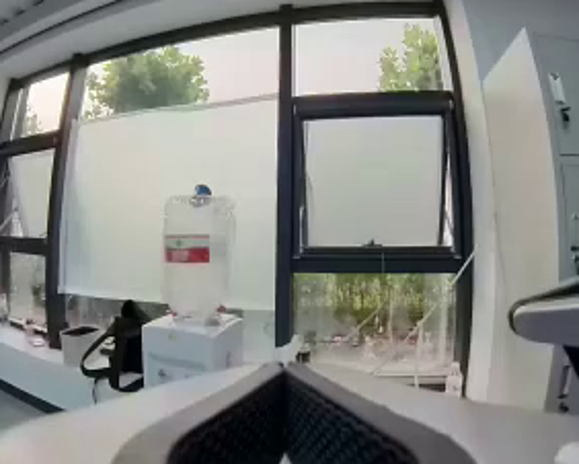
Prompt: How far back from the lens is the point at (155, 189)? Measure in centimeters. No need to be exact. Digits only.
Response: 188

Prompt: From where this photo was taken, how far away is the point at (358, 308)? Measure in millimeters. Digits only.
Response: 1664

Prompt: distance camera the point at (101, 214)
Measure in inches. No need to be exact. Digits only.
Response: 77

